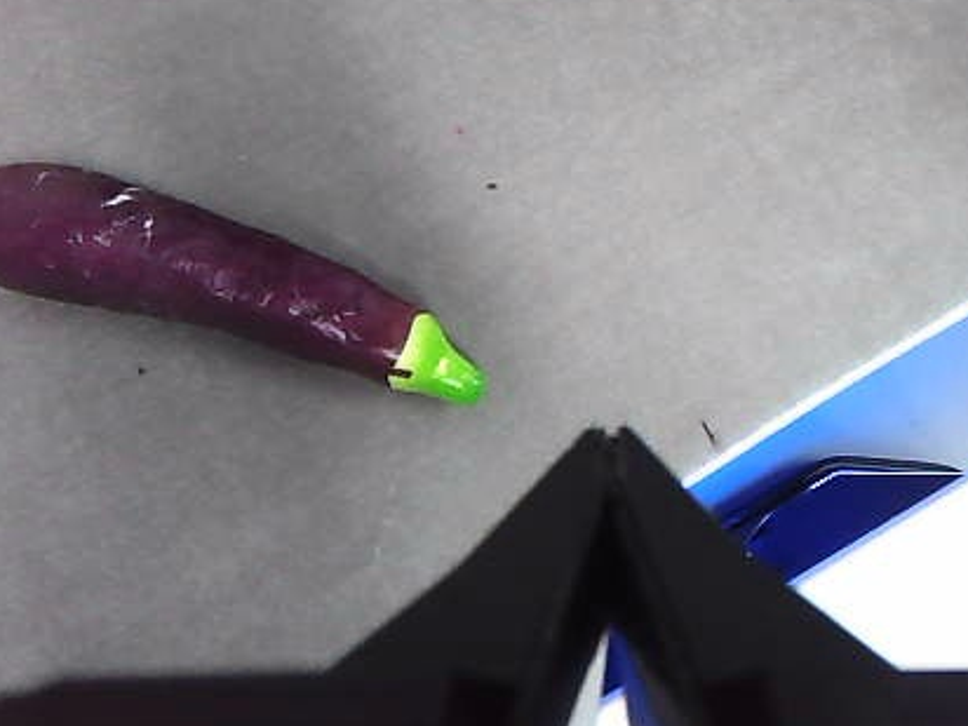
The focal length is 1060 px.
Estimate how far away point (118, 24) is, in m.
0.387
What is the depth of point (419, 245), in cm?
37.3
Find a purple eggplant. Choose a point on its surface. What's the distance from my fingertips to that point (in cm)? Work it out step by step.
Where the fingertips would meet: at (615, 504), depth ≈ 12.3 cm
Purple eggplant: at (193, 269), depth ≈ 31.7 cm
Forward = object depth - fingertip depth = 31.7 - 12.3 = 19.4 cm
Right of the fingertips ≈ -12.3 cm
Down from the fingertips ≈ -2.3 cm
Total distance = √(forward² + right² + down²) = √(19.4² + (-12.3)² + (-2.3)²) = 23.1 cm
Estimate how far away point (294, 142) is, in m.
0.380
